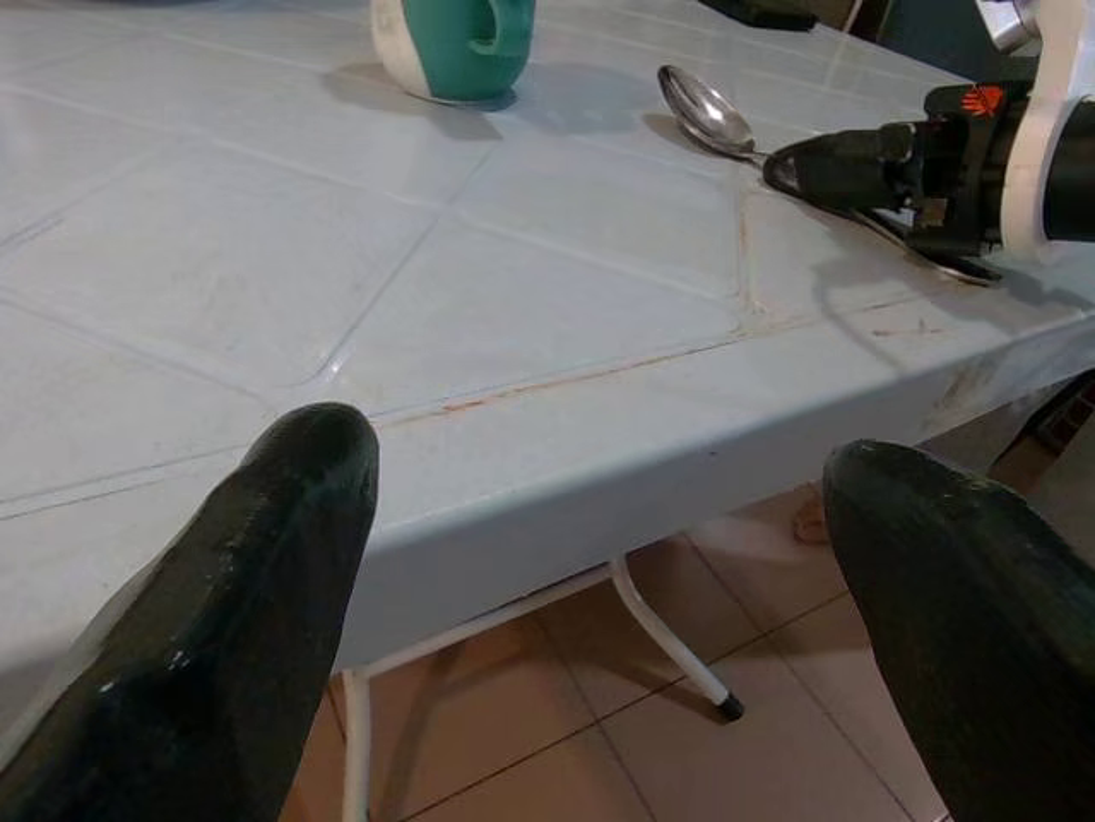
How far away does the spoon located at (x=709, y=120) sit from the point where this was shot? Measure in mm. 334
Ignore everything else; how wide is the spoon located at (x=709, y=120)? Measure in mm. 26
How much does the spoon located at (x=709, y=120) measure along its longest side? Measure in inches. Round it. 3
